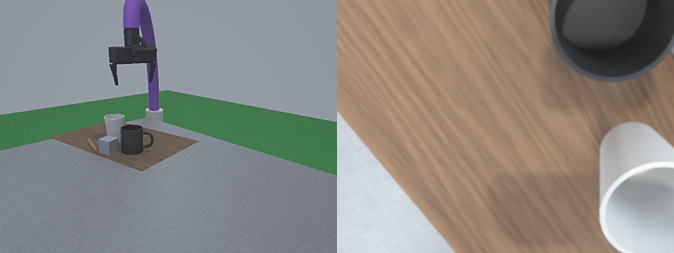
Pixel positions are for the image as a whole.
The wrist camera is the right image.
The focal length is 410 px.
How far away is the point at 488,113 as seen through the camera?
333 mm

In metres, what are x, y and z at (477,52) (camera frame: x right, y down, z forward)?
(-0.021, -0.056, 0.315)

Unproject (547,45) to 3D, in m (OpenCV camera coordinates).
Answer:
(0.032, -0.061, 0.308)

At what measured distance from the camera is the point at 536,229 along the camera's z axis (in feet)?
1.215

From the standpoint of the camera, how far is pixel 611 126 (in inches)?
12.86

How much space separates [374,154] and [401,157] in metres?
0.022

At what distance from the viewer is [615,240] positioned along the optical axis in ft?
0.853

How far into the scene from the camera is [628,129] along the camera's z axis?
0.308m

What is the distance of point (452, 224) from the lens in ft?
1.236

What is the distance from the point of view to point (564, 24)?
29.7 centimetres

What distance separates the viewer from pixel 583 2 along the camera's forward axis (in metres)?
0.290

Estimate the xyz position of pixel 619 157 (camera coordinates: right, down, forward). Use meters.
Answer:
(0.075, 0.021, 0.266)

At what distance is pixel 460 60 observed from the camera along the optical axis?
0.318 m
